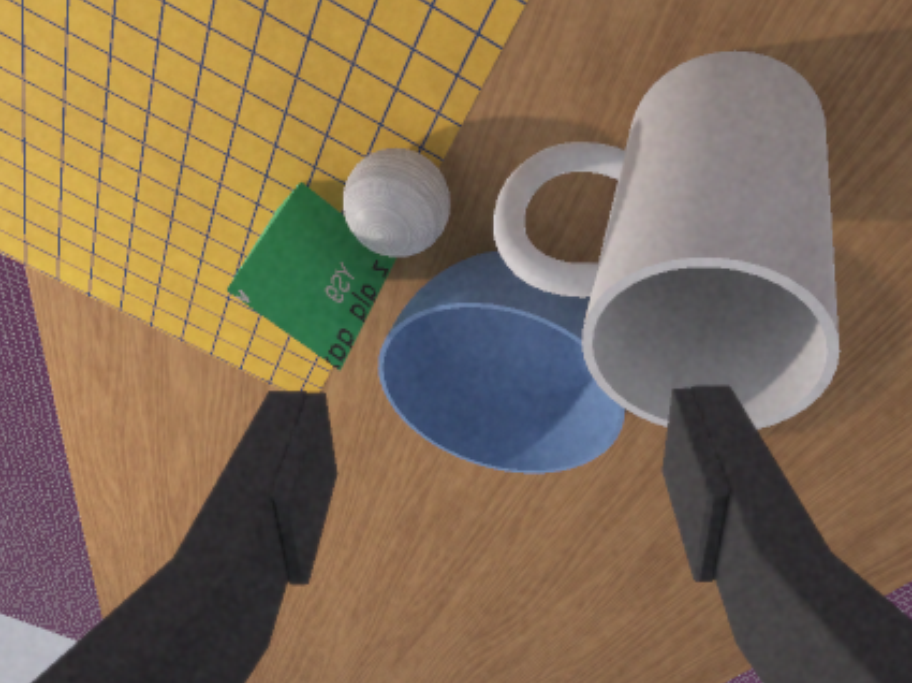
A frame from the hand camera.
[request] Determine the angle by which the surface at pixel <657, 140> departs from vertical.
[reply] Approx. 0 degrees.
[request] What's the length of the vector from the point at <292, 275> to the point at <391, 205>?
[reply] Approx. 58 millimeters.
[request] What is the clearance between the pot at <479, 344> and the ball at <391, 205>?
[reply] Approx. 15 millimeters.
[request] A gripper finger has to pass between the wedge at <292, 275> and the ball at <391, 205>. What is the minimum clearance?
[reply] Approx. 23 millimeters.
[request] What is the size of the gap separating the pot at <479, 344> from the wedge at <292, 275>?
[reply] Approx. 11 millimeters.
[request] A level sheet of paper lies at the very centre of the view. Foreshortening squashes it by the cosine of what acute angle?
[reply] Approx. 48 degrees.
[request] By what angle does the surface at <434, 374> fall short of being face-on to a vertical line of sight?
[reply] Approx. 73 degrees.
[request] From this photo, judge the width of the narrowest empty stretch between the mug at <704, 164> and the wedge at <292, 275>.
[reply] Approx. 103 millimeters.
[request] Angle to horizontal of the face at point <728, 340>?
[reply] Approx. 90 degrees.
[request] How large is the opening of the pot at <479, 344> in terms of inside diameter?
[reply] Approx. 106 millimeters.
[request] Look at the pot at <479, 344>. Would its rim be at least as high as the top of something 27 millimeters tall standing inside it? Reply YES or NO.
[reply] YES.
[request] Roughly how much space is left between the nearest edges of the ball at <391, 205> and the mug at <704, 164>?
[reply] Approx. 45 millimeters.
